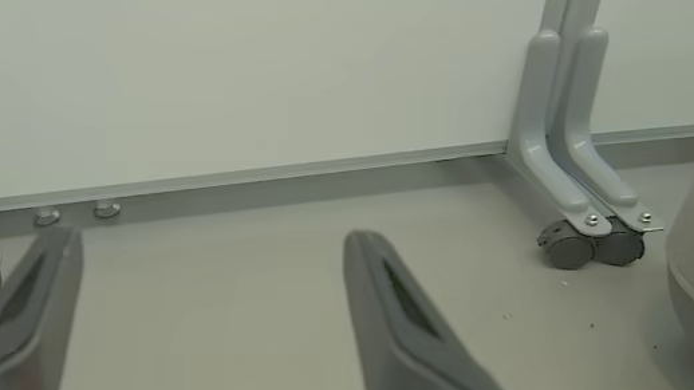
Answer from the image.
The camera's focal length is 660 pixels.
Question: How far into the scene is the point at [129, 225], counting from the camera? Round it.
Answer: Looks like 89 cm.

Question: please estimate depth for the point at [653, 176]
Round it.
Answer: Depth: 108 cm.

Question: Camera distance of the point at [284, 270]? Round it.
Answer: Maybe 85 cm.

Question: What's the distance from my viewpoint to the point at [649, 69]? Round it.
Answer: Approximately 100 cm.

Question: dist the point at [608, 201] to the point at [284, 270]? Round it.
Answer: Roughly 42 cm.

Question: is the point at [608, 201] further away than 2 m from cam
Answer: No.

